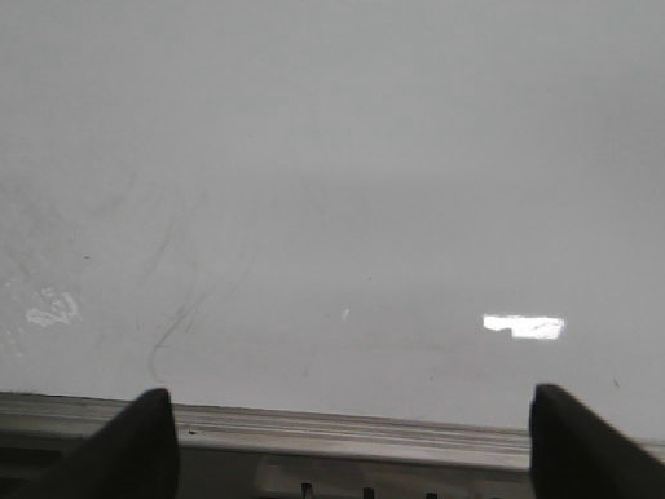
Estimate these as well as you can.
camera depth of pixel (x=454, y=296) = 0.286 m
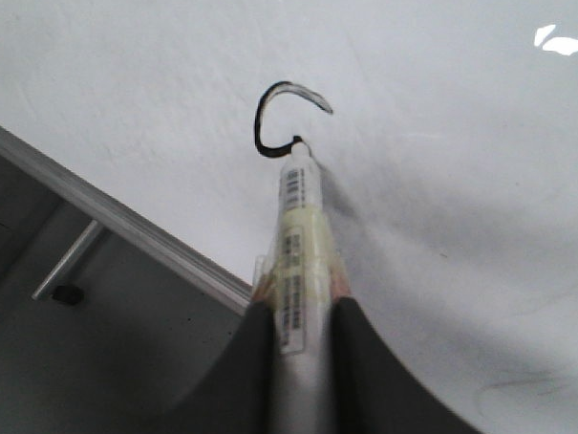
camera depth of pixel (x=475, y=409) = 0.186 m
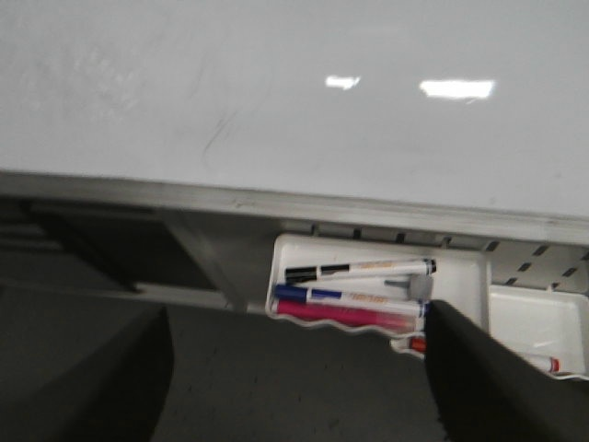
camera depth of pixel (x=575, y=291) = 0.457 m
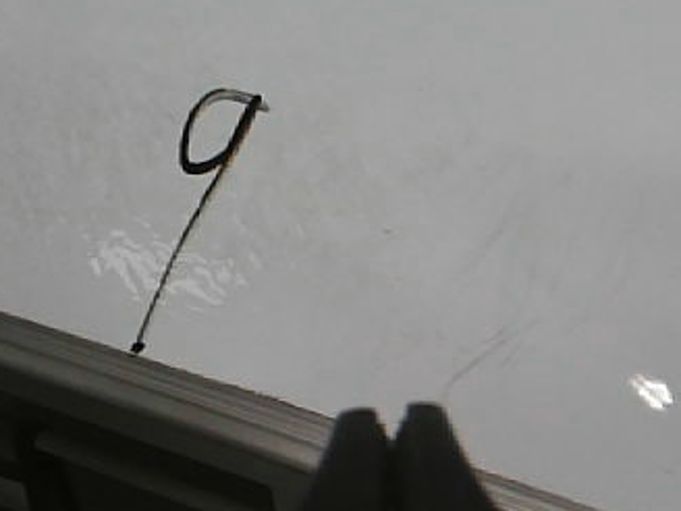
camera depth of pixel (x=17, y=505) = 0.566 m
